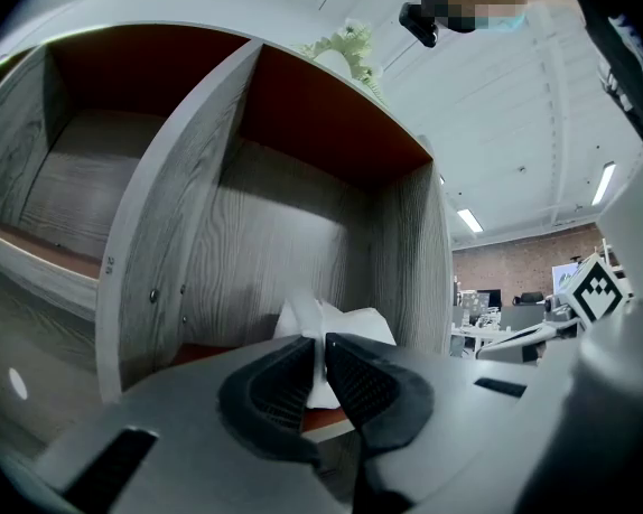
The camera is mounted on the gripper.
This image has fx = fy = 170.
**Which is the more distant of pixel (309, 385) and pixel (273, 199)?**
pixel (273, 199)

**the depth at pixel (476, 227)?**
approx. 113.6 inches

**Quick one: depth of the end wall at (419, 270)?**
approx. 7.6 inches

